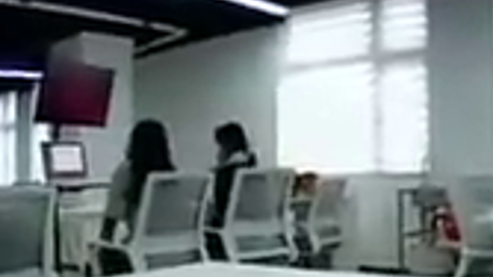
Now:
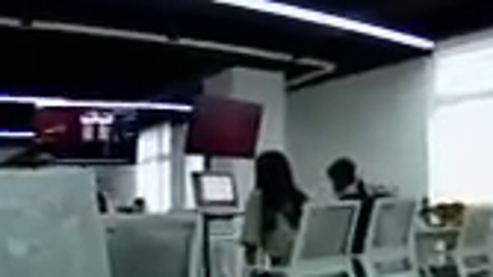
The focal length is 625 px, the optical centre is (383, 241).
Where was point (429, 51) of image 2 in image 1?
[282, 18]
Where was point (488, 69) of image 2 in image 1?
[342, 37]
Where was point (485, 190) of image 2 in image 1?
[335, 159]
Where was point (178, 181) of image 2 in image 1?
[24, 151]
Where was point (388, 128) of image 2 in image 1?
[237, 96]
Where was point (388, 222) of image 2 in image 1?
[257, 195]
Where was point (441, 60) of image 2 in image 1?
[294, 27]
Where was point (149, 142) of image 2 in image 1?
out of view
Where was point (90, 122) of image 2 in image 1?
out of view
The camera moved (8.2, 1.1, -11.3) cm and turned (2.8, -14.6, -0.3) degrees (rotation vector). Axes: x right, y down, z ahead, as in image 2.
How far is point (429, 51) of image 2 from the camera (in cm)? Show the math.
Same point in image 1: (282, 18)
Lens distortion: too large to triangulate
Estimated depth ≈ 596.8 cm
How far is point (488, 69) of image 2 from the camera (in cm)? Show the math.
Same point in image 1: (342, 37)
Lens distortion: too large to triangulate
Estimated depth ≈ 565.2 cm
